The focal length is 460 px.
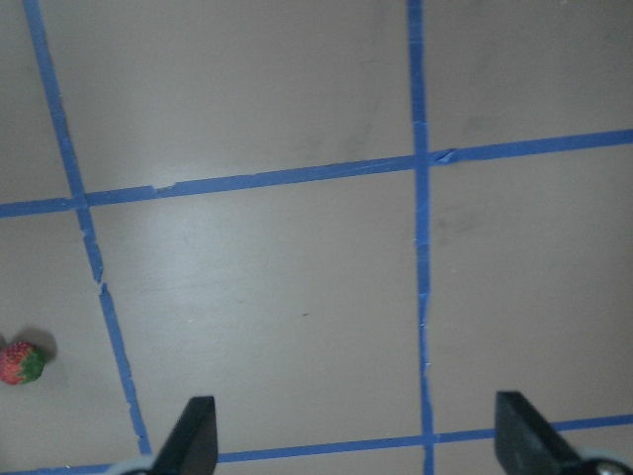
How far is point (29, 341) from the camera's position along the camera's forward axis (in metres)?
0.364

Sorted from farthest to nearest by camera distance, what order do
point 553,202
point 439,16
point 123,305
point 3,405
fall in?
point 3,405 > point 123,305 > point 553,202 > point 439,16

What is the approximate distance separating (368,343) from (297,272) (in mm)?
83

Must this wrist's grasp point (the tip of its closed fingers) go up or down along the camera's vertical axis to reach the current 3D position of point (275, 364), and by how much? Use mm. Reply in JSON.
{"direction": "down", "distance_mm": 44}

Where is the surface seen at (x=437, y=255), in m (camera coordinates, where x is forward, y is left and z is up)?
(0.343, -0.089, -0.013)

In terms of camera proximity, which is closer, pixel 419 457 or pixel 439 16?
pixel 439 16

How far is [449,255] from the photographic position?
343mm

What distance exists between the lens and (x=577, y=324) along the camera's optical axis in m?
0.361

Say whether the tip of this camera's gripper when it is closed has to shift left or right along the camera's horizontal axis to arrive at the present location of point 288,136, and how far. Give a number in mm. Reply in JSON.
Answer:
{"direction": "left", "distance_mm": 33}

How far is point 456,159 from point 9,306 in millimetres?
354

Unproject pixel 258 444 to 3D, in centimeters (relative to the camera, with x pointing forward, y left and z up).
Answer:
(39.6, 5.1, -17.7)

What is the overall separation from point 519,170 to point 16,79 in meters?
0.349

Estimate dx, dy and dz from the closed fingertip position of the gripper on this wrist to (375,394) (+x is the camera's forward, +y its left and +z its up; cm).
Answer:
(22.0, -3.5, -7.1)

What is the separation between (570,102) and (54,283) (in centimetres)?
39.4

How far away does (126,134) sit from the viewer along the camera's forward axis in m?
0.316

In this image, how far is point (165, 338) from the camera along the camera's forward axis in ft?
1.193

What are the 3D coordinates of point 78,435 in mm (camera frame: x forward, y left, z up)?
(392, 205, -169)

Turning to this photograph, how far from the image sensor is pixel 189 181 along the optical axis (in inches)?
12.83

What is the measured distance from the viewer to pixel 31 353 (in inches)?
13.68

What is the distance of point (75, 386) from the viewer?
37.7cm

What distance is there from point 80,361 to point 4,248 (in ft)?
0.344

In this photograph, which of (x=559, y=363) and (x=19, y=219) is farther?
(x=559, y=363)

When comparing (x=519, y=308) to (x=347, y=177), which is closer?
(x=347, y=177)

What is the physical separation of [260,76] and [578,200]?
24.1cm

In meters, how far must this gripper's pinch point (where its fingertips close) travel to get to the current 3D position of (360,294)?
0.194

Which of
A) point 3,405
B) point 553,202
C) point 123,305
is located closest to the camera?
point 553,202

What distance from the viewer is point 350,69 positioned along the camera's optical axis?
0.996ft
